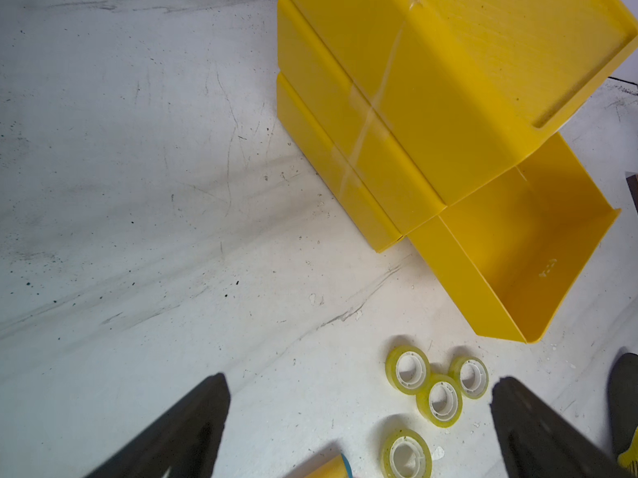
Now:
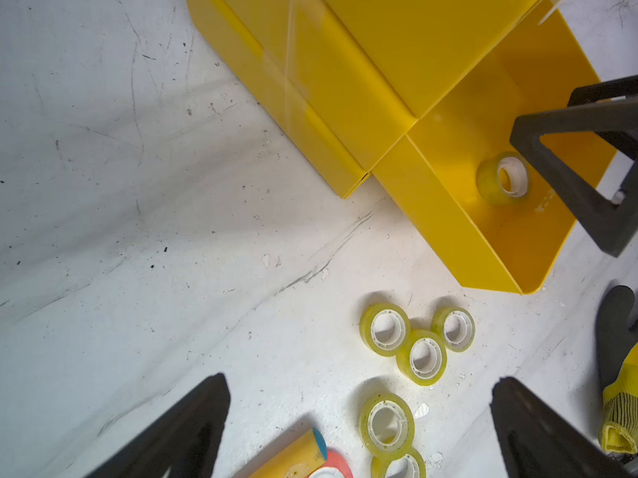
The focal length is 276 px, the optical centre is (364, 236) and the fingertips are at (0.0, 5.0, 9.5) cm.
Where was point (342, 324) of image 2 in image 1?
[370, 361]
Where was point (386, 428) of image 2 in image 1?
[404, 466]
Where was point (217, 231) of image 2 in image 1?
[277, 271]
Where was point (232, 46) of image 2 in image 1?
[307, 136]
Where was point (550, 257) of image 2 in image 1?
[551, 311]
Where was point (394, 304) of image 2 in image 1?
[416, 347]
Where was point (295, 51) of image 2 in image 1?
[360, 151]
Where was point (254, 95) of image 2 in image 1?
[315, 168]
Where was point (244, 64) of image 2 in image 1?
[313, 148]
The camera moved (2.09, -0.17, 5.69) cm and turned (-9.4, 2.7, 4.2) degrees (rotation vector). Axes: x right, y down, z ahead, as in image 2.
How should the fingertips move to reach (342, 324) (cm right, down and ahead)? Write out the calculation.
Match in image 1: (370, 361)
Lens distortion: small
Corrected for the turn = (370, 361) rotated by (9.4, -2.7, -4.2) degrees = (364, 309)
Parallax in x = 364 - 342 = 22 px
Pixels from centre = 364 - 364 = 0 px
Depth = (focal length · move right - pixels from centre · move ahead) / parallax = (276 · 2.09 - 0 · 5.69) / 22 = (576.84 - 0) / 22 = 576.84 / 22 = 26.2 cm
Right of the camera ≈ -2.0 cm
Down from the camera ≈ 7.9 cm
Offset = (right, down, depth) - fingertips = (-2.0, 7.9, 26.2) - (0.0, 5.0, 9.5) = (-2.0, 2.9, 16.7) cm
Between the fingers? no
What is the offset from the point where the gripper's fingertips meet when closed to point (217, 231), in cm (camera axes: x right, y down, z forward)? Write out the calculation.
Match in image 1: (277, 271)
Lens distortion: small
Corrected for the turn = (277, 271) rotated by (9.4, -2.7, -4.2) degrees = (265, 233)
Parallax in x = 265 - 217 = 48 px
Pixels from centre = 265 - 364 = -99 px
Depth = (focal length · move right - pixels from centre · move ahead) / parallax = (276 · 2.09 - (-99) · 5.69) / 48 = (576.84 - (-563.31)) / 48 = 1140.15 / 48 = 23.8 cm
Right of the camera = (x - centre x) · depth / focal length = (217 - 364) · 23.8 / 276 = -12.7 cm
Down from the camera = (y - centre y) · depth / focal length = (231 - 236) · 23.8 / 276 = -0.4 cm
Offset = (right, down, depth) - fingertips = (-12.7, -0.4, 23.8) - (0.0, 5.0, 9.5) = (-12.7, -5.4, 14.3) cm
Between the fingers? no
